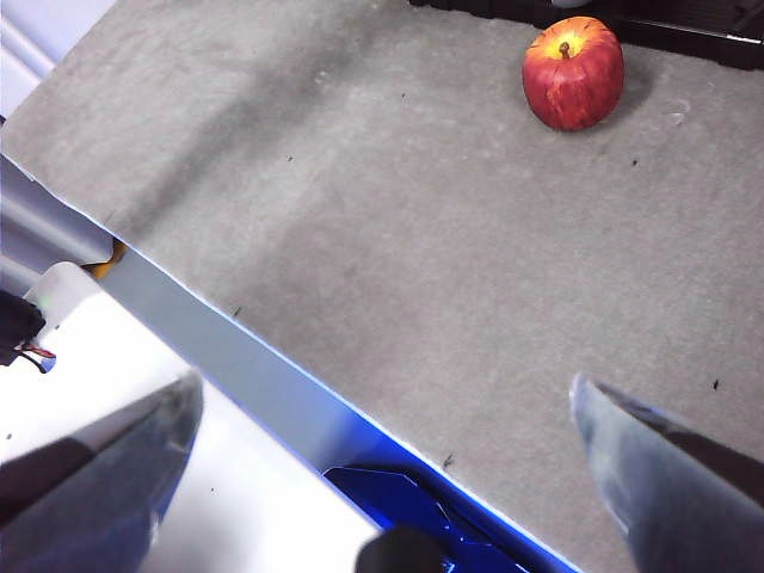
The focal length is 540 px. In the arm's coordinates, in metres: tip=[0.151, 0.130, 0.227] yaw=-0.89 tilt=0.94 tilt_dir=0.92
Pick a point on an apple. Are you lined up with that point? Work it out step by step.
Apple: pixel (572, 72)
Where the gripper would land if it went straight down: (502, 512)
Error right in the image ≈ 0.080 m
Error up in the image ≈ 0.263 m
Image right, in the arm's axes = (cos(yaw), sin(yaw)) = (cos(-0.89), sin(-0.89)) = (0.629, -0.777)
Image up, in the arm's axes = (-sin(yaw), cos(yaw)) = (0.777, 0.629)
Move = error right * image right + error up * image up = 0.080 * (0.629, -0.777) + 0.263 * (0.777, 0.629) = (0.255, 0.103) m
Target = tip + move = (0.151, 0.130) + (0.255, 0.103) = (0.406, 0.233) m
Length of the move = sqrt(0.255^2 + 0.103^2) = 0.275 m
Lined up (within 0.02 m)? 0.275 >= 0.02, so no
